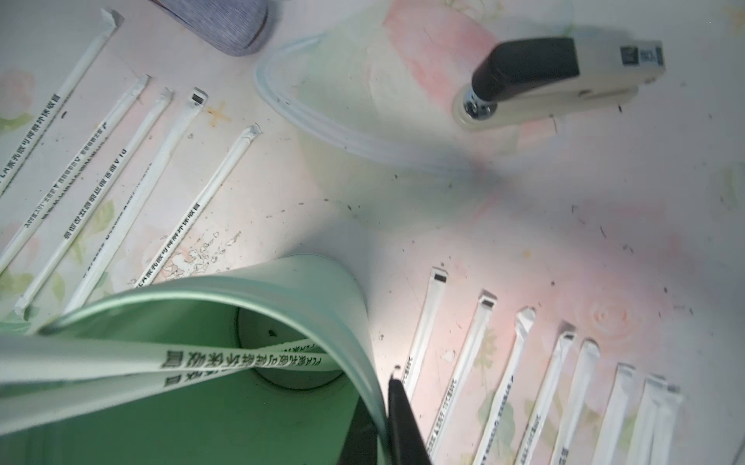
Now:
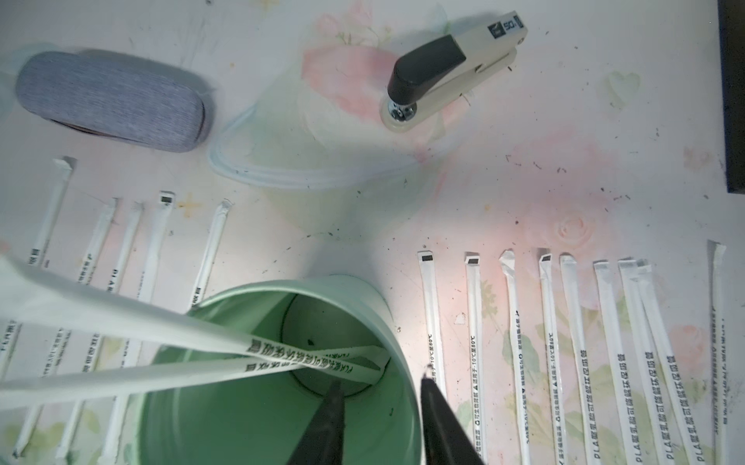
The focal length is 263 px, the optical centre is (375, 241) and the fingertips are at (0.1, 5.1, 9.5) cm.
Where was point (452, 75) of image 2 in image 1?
[553, 88]
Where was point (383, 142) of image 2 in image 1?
[444, 133]
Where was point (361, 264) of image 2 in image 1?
[366, 254]
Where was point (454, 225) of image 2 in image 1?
[484, 256]
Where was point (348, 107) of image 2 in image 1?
[420, 78]
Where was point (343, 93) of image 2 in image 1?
[421, 59]
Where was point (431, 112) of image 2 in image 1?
[509, 122]
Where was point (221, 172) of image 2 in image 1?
[262, 93]
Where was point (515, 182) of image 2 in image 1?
[570, 239]
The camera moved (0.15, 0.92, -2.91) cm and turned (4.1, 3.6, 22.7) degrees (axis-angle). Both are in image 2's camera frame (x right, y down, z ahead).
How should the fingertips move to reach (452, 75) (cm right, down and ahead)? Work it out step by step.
Same point in image 1: (553, 88)
Lens distortion: small
With the camera's turn undone = (553, 88) rotated by (-4.1, -3.6, -22.7) degrees = (460, 67)
Shift in x = 460 - 452 = 8 px, too small to triangulate
Estimated depth ≈ 23.3 cm
Right of the camera ≈ 6.8 cm
Down from the camera ≈ -13.8 cm
From the fingertips = (right, down, depth) - fingertips = (6.8, -13.8, 23.3) - (0.1, 5.1, 9.5) = (6.7, -18.9, 13.8) cm
Between the fingers? no
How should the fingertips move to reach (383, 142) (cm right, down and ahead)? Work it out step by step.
Same point in image 1: (444, 133)
Lens distortion: small
With the camera's turn undone = (444, 133) rotated by (-4.1, -3.6, -22.7) degrees = (384, 141)
Shift in x = 384 - 383 = 1 px, too small to triangulate
Estimated depth ≈ 26.9 cm
Right of the camera ≈ 0.8 cm
Down from the camera ≈ -9.5 cm
From the fingertips = (right, down, depth) - fingertips = (0.8, -9.5, 26.9) - (0.1, 5.1, 9.5) = (0.7, -14.6, 17.4) cm
Between the fingers? no
